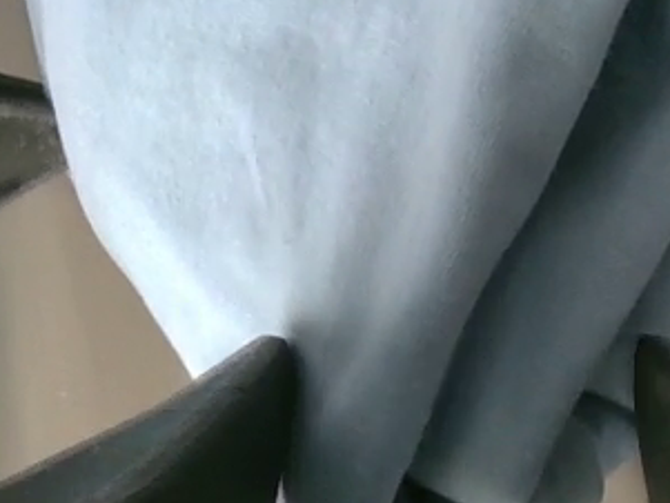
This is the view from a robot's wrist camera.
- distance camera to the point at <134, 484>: 9.0 centimeters.
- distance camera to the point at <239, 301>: 15.6 centimeters.
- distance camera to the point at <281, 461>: 13.5 centimeters.
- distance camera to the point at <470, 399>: 12.9 centimeters.
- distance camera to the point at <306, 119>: 14.4 centimeters.
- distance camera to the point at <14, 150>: 31.5 centimeters.
